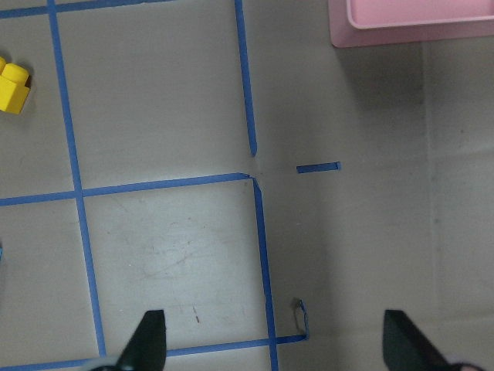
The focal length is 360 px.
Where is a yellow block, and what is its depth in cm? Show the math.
Pixel: (11, 86)
Endpoints: (15, 64), (15, 114)
Span in pixels = 114 − 64 = 50 px
Physical span ≈ 6.1 cm
Depth = focal length × physical span ÷ span in pixels = 360 × 6.1 ÷ 50 = 43.9 cm
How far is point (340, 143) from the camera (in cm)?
48.4
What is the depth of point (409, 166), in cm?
48.9
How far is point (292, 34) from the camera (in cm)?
46.9
